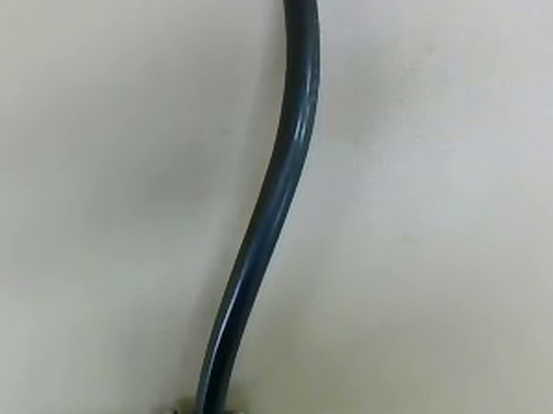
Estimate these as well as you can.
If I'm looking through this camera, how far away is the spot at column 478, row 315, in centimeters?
Roughly 14.9 cm.

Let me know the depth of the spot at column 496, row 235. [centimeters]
Roughly 14.6 cm.

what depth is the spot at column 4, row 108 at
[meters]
Roughly 0.141 m.

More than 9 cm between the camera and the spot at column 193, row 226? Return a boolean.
True

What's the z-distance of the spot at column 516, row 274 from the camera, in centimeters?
Roughly 14.8 cm.

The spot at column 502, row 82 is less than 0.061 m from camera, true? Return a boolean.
False

